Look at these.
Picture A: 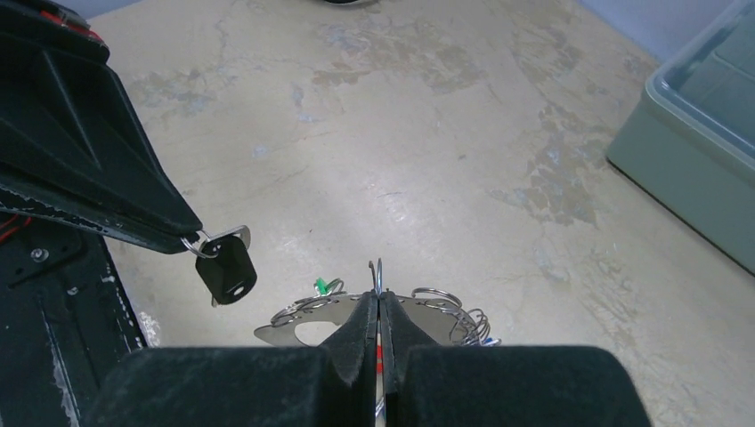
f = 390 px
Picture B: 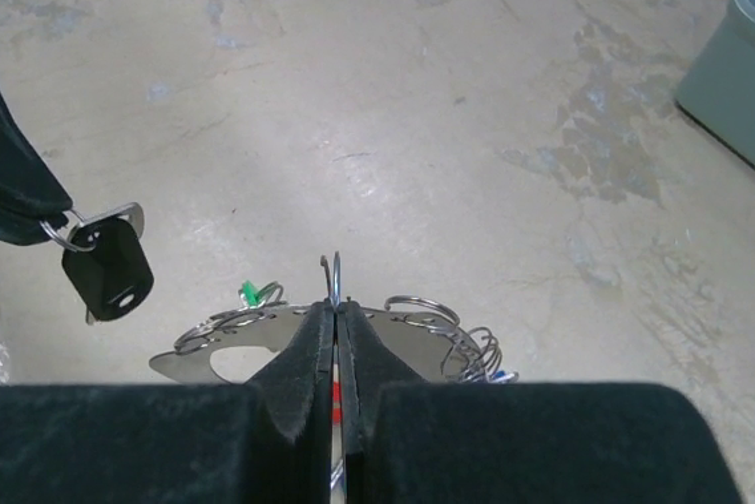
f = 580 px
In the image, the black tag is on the left.
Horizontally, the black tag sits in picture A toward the left.
